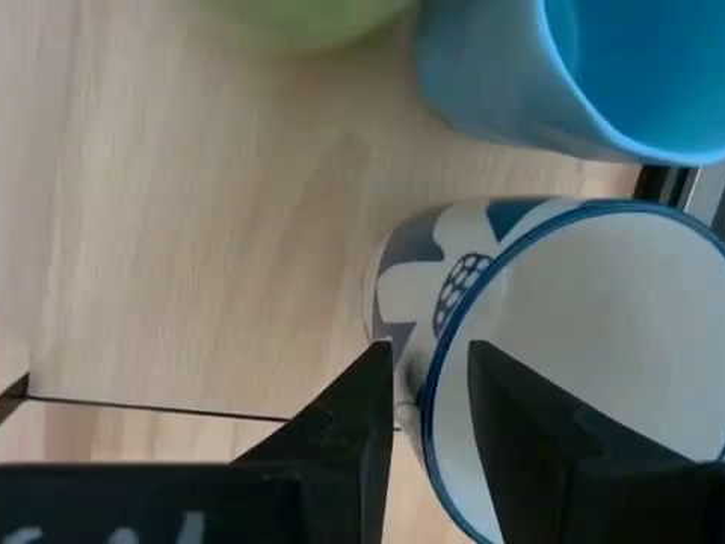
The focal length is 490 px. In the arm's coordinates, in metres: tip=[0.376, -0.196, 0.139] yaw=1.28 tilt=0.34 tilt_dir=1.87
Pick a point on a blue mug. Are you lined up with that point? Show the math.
Blue mug: at (635, 70)
Where the gripper would land: (435, 357)
Error right in the picture: about 0.085 m
Error up in the picture: about 0.076 m
Picture right, in the arm's axes = (cos(yaw), sin(yaw)) = (cos(1.28), sin(1.28)) = (0.287, 0.958)
Picture up, in the arm's axes = (-sin(yaw), cos(yaw)) = (-0.958, 0.287)
Move = error right * picture right + error up * picture up = 0.085 * (0.287, 0.958) + 0.076 * (-0.958, 0.287) = (-0.048, 0.103) m
Target = tip + move = (0.376, -0.196) + (-0.048, 0.103) = (0.328, -0.093) m
Length of the move = sqrt((-0.048)^2 + 0.103^2) = 0.114 m
Lined up (within 0.02 m)? 0.114 >= 0.02, so no
